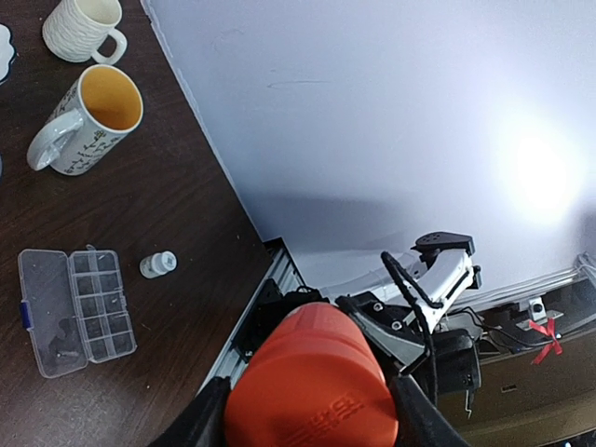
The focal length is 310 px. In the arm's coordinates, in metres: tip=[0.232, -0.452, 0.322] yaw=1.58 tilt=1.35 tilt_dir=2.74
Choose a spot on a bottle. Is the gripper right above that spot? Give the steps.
Bottle: pixel (312, 382)
Where the gripper would land: (41, 379)
Offset right in the picture: about -0.017 m, ignoring height (the point only appears right of the landing spot because of the viewpoint)
Offset up in the picture: about 0.000 m
Picture right, in the arm's axes = (cos(yaw), sin(yaw)) = (cos(1.58), sin(1.58)) = (-0.009, 1.000)
Picture up, in the arm's axes = (-sin(yaw), cos(yaw)) = (-1.000, -0.009)
Move = offset right * picture right + offset up * picture up = -0.017 * (-0.009, 1.000) + 0.000 * (-1.000, -0.009) = (0.000, -0.017) m
Goal = tip + move = (0.232, -0.452) + (0.000, -0.017) = (0.232, -0.469) m
Length of the move = sqrt(0.000^2 + (-0.017)^2) = 0.017 m
Lined up (within 0.02 m)? 0.017 < 0.02, so yes
